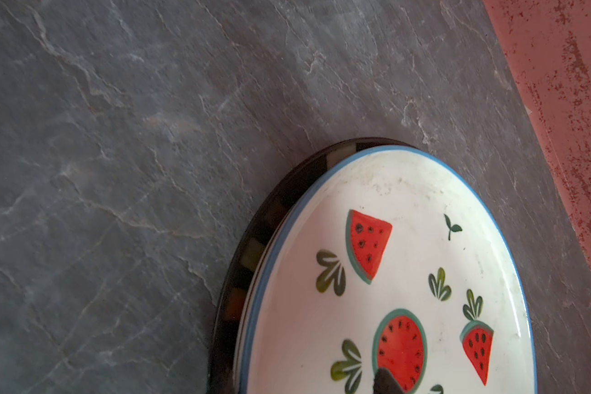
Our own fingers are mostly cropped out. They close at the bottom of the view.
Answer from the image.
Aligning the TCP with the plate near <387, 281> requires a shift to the right.
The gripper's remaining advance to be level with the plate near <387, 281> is 2.6 in.
